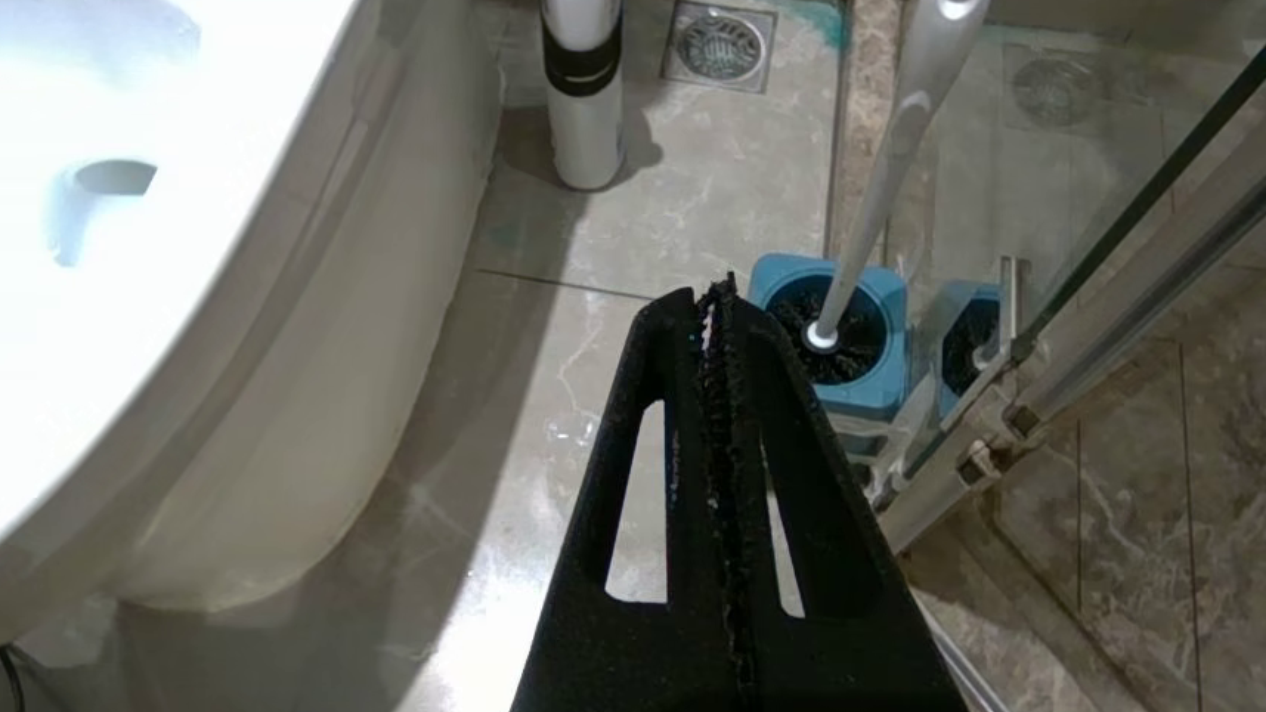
required jaw opening for the floor drain at column 718, row 37: 9 cm
the floor drain at column 718, row 37 camera range: 90 cm
